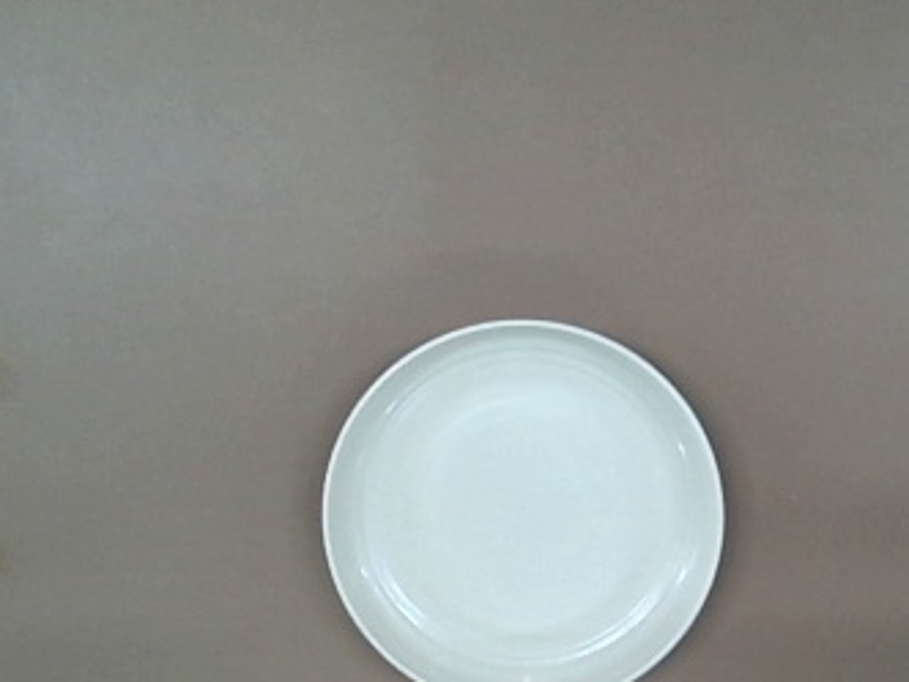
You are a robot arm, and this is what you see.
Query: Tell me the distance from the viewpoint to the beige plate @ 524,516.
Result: 54 cm.
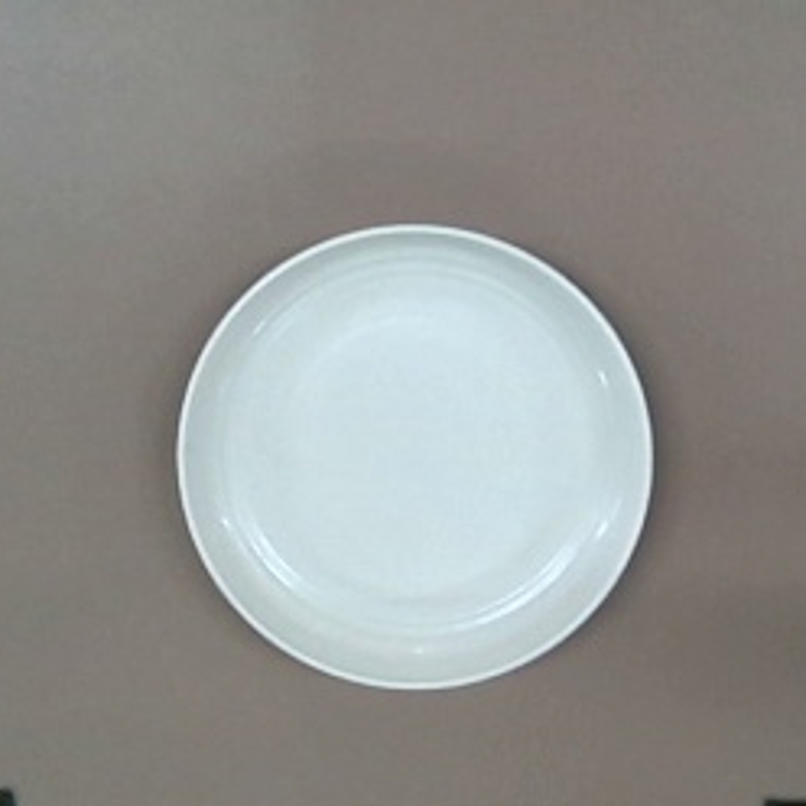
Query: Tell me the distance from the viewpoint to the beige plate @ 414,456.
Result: 54 cm.
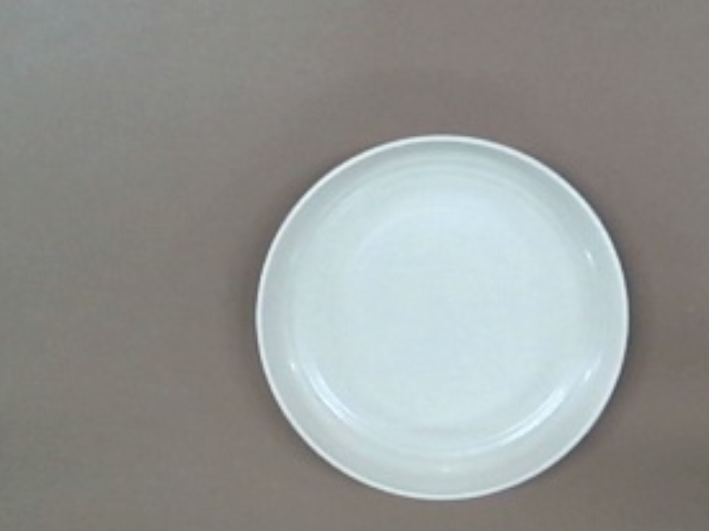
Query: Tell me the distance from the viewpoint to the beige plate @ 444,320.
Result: 55 cm.
